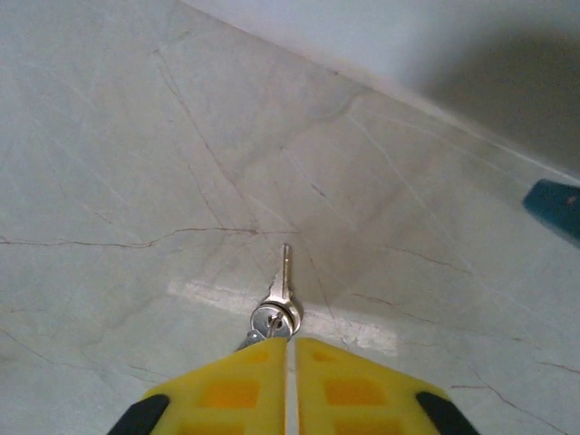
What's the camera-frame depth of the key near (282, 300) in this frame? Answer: The key near (282, 300) appears at a camera distance of 4.3 inches.
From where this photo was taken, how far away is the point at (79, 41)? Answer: The point at (79, 41) lies at roughly 4.1 inches from the camera.
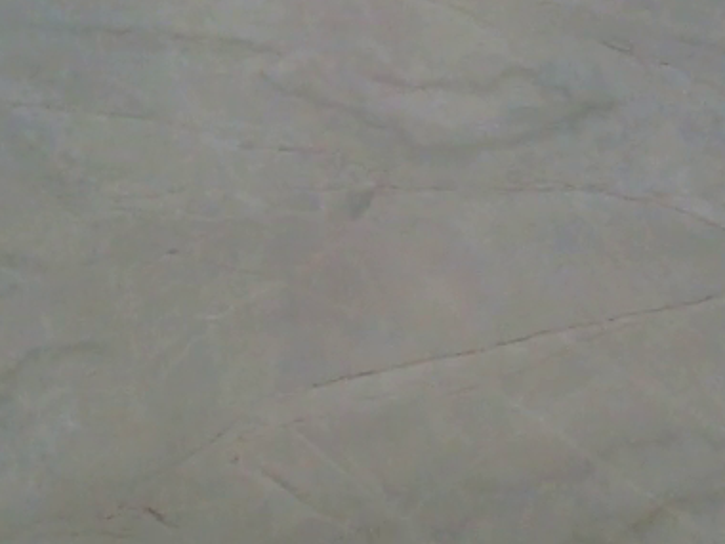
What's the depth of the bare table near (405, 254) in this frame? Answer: The bare table near (405, 254) appears at a camera distance of 7.0 inches.
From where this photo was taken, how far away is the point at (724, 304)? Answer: The point at (724, 304) lies at roughly 6.9 inches from the camera.
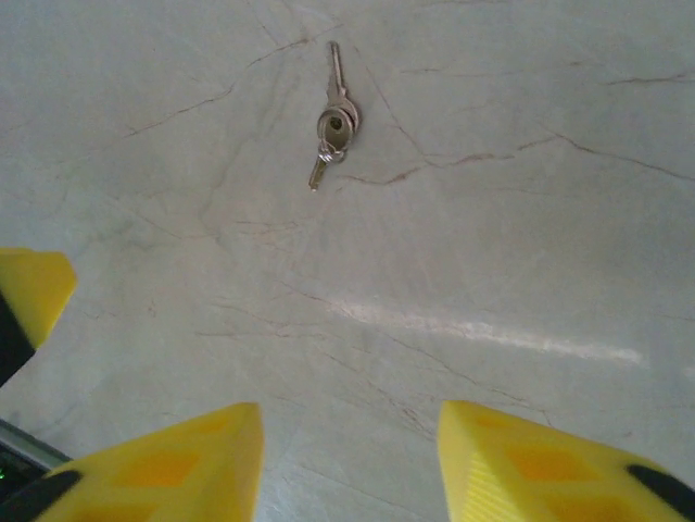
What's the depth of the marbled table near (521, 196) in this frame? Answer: The marbled table near (521, 196) appears at a camera distance of 4.8 inches.
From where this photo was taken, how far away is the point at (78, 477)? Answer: The point at (78, 477) lies at roughly 2.4 inches from the camera.
